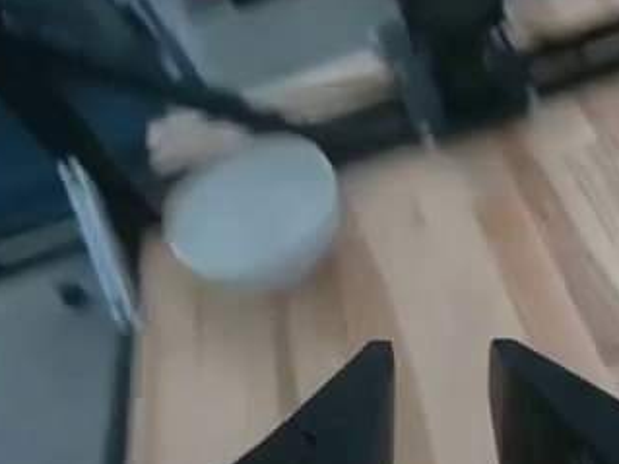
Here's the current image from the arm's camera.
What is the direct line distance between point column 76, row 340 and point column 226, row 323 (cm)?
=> around 142.1 centimetres
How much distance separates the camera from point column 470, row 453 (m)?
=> around 0.410 metres
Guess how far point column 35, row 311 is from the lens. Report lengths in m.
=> around 1.978 metres
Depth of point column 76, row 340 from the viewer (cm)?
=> around 183.8 centimetres
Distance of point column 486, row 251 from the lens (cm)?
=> around 51.4 centimetres
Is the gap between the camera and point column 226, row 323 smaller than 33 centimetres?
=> no
